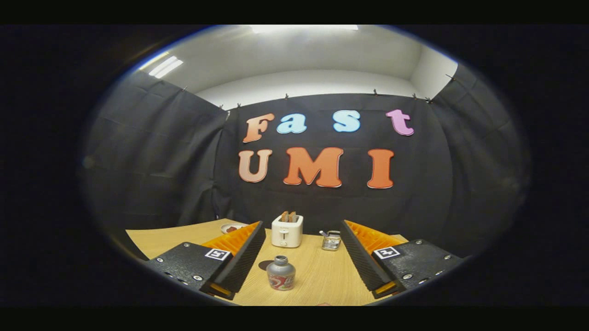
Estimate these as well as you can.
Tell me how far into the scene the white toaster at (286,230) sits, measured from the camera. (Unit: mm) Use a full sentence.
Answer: The camera sees the white toaster at (286,230) at a depth of 632 mm.
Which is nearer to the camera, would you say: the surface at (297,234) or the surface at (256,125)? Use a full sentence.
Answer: Between the surface at (297,234) and the surface at (256,125), the lens is nearest to the surface at (297,234).
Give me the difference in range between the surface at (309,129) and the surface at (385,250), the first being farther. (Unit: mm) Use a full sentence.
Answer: The depth gap between the surface at (385,250) and the farther surface at (309,129) is 905 mm.
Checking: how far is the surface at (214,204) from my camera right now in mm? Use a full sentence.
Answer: The range from the camera to the surface at (214,204) is 1025 mm.
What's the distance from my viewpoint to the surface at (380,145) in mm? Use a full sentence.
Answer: From the lens, the surface at (380,145) is about 837 mm away.
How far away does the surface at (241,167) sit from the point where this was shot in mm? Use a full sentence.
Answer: The depth of the surface at (241,167) is 1090 mm.
